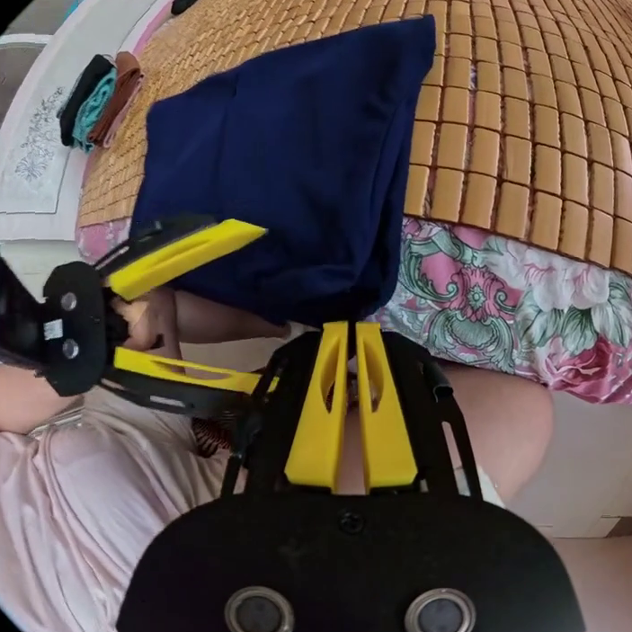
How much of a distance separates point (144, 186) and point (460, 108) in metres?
0.478

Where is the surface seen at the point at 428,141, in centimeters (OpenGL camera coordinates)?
(8.6, 14.2, -16.3)

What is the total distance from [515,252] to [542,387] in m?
0.129

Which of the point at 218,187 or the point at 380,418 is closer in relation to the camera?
the point at 380,418

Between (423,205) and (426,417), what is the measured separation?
16.5cm

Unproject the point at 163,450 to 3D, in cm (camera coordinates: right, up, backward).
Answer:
(-21.9, -18.3, -29.2)

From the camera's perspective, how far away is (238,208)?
0.242m

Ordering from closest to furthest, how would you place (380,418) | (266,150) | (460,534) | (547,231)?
1. (460,534)
2. (380,418)
3. (547,231)
4. (266,150)

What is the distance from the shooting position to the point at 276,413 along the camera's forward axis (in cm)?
7.5

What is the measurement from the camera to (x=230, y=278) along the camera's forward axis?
10.85 inches

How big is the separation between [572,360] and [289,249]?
0.257 metres

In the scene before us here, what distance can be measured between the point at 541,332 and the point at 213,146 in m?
0.396

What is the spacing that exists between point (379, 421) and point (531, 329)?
163mm

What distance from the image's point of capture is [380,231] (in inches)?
6.96

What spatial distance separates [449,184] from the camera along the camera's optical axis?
16.1 cm

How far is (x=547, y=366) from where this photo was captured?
5.83 inches

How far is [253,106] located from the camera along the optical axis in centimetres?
22.7

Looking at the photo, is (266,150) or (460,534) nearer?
(460,534)

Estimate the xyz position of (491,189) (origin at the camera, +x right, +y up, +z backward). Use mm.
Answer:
(128, 97, -146)

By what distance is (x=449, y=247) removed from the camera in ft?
0.563

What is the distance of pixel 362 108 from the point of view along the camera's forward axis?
16.4 cm

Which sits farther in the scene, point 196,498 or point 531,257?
point 196,498

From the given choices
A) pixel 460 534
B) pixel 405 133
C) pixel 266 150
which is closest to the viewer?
pixel 460 534
